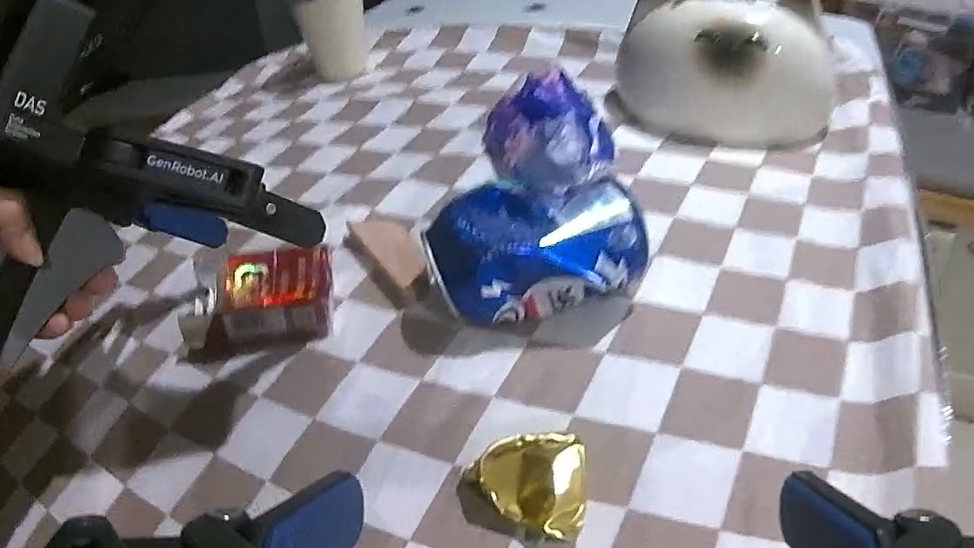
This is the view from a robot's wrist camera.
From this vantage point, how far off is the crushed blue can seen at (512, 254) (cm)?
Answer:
30.2 centimetres.
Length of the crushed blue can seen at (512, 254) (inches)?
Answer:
4.2 inches.
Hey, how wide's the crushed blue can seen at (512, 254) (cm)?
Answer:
6.3 centimetres.
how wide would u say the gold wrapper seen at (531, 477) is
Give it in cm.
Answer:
4.1 centimetres.
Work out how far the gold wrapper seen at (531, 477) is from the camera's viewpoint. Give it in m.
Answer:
0.244 metres.
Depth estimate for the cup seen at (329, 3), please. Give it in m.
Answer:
0.559 metres.
